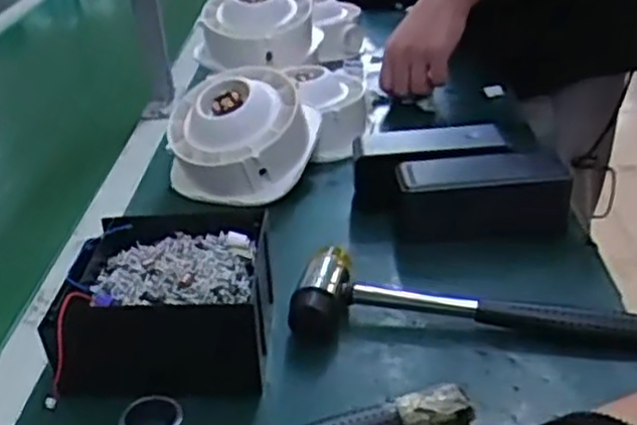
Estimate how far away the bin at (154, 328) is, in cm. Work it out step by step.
Edge pixels: (40, 321), (270, 319)
Real size ≈ 15.7 cm
Size in pixels = √((270 − 40)² + (321 − 319)²) = 230 px
Focal length ≈ 760 px
Depth = focal length × real size ÷ size in pixels = 760 × 15.7 ÷ 230 = 51.9 cm
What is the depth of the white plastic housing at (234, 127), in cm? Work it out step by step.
Edge pixels: (166, 136), (317, 136)
Real size ≈ 14.6 cm
Size in pixels = 317 − 166 = 151 px
Depth = focal length × real size ÷ size in pixels = 760 × 14.6 ÷ 151 = 73.5 cm
